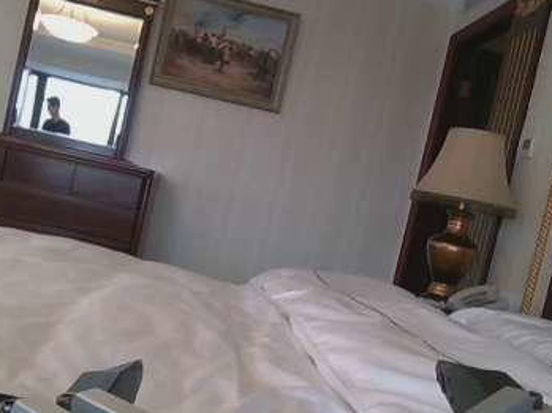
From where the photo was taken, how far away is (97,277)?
126.3 cm

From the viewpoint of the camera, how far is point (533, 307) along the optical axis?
2319 millimetres

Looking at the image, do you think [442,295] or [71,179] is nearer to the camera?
[442,295]

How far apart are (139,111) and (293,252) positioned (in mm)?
1263

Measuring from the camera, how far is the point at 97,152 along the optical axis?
3.659m

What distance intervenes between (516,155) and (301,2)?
5.687ft

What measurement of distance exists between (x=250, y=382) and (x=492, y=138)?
6.649 feet

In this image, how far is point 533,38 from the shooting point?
280.9 centimetres

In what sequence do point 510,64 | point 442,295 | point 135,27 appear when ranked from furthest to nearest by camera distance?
point 135,27
point 510,64
point 442,295

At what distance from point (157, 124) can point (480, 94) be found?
1951 millimetres

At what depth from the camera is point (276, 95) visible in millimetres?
3808

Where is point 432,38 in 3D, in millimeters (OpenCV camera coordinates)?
(977, -1048, 3932)

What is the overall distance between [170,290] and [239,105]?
2684mm

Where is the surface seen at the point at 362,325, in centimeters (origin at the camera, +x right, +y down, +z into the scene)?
(14.2, 19.4, 100.9)

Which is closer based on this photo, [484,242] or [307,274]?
[307,274]

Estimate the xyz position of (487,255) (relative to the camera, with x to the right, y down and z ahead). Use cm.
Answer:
(93.6, 21.8, 275.3)

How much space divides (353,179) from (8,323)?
3.216 meters

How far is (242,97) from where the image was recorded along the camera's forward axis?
3783mm

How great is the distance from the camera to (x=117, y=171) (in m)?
3.233

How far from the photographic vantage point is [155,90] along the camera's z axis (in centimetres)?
372.2

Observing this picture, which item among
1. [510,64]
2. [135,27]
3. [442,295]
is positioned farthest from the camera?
[135,27]

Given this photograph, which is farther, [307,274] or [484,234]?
[484,234]

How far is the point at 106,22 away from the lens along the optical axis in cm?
364.1
